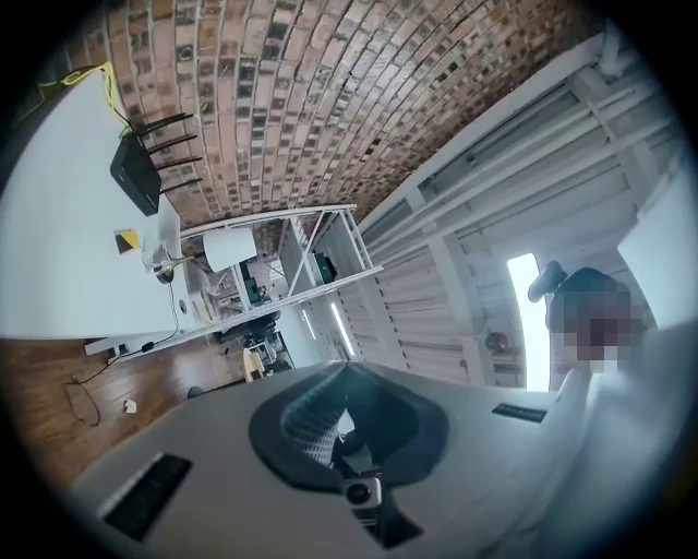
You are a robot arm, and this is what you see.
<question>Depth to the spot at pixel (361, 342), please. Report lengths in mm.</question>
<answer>Approximately 4600 mm.</answer>
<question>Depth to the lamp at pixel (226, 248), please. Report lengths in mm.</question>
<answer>Approximately 575 mm.</answer>
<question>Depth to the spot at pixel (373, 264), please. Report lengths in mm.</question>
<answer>Approximately 2734 mm.</answer>
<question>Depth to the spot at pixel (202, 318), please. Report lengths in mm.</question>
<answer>Approximately 929 mm.</answer>
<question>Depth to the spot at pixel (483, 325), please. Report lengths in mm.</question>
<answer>Approximately 1717 mm.</answer>
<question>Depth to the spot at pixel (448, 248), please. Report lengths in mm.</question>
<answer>Approximately 1663 mm.</answer>
